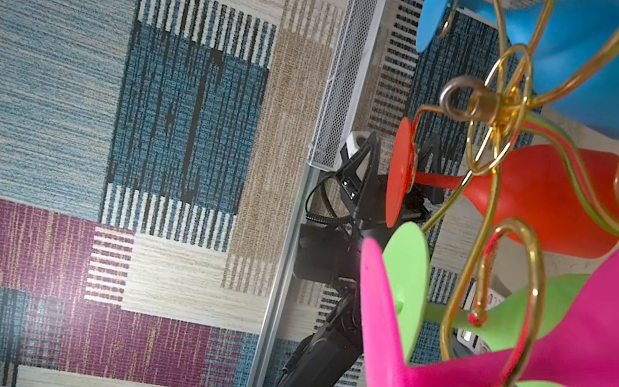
Quick one: depth of the point at (139, 121)? (Unit: inches) Round it. It's about 32 in away.
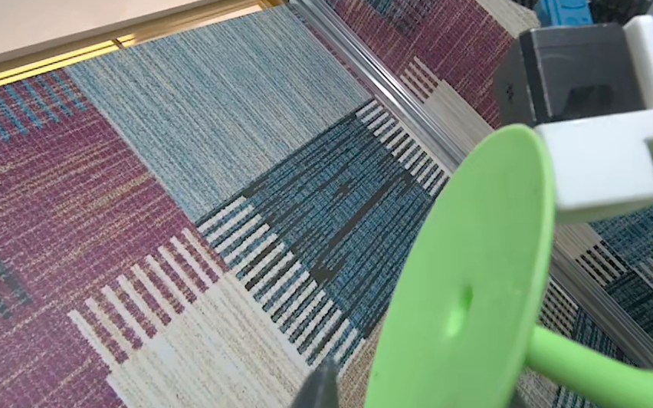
Quick one: depth of the point at (509, 353)? (Unit: inches) Round it. It's about 3 in away.
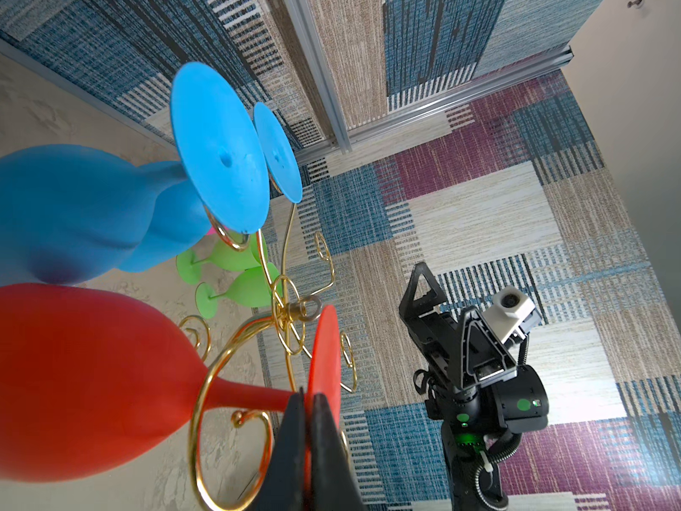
Quick one: depth of the point at (533, 194)? (Unit: inches) Round it. It's about 30 in away.
